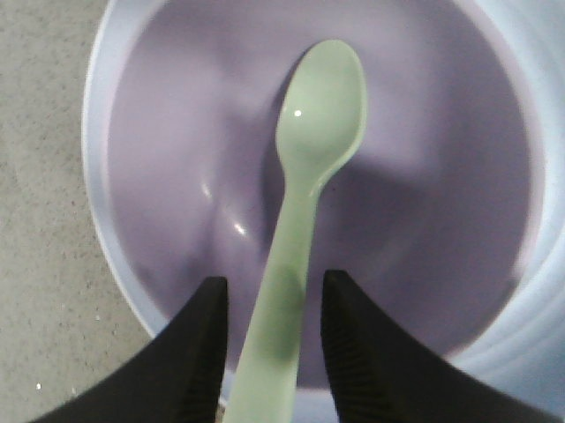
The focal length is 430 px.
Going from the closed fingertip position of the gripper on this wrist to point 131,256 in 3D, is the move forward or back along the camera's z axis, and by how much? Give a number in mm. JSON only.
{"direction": "forward", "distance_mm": 27}

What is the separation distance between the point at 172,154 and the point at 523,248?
12.5 cm

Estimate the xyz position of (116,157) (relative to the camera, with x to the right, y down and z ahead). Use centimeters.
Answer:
(-5.4, -1.3, 15.2)

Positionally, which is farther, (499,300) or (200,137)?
(200,137)

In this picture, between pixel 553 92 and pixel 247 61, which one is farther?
pixel 247 61

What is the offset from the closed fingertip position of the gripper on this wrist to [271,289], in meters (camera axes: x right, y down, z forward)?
(-0.001, -0.001, 0.012)

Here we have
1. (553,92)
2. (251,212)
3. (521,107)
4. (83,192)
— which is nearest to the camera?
(521,107)

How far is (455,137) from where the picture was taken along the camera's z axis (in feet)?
0.45

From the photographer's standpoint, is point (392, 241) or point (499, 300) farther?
point (392, 241)

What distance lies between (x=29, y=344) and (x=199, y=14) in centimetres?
26.4

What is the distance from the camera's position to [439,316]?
121mm

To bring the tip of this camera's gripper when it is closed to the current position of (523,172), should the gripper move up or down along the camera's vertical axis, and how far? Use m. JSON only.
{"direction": "up", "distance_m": 0.035}

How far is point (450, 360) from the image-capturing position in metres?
0.16

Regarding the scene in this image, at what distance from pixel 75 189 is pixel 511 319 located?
0.745 feet

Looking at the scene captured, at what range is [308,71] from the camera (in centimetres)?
16.3

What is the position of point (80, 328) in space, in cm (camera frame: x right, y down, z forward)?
(-11.8, 8.3, 27.0)

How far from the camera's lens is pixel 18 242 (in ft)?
0.93

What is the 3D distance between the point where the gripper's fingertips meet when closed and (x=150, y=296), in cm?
4.8

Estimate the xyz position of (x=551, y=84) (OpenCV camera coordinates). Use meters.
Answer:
(0.091, -0.036, 0.143)

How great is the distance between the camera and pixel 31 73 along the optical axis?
0.26 m

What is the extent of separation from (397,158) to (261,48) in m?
0.07

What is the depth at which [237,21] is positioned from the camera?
5.79 inches

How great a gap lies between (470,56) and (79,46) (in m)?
0.20

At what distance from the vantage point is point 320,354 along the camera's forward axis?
14.2 cm

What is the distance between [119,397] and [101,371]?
0.761 ft

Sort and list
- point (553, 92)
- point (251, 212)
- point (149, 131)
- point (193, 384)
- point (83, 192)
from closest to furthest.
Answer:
point (193, 384)
point (553, 92)
point (149, 131)
point (251, 212)
point (83, 192)

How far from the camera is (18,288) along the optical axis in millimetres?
292
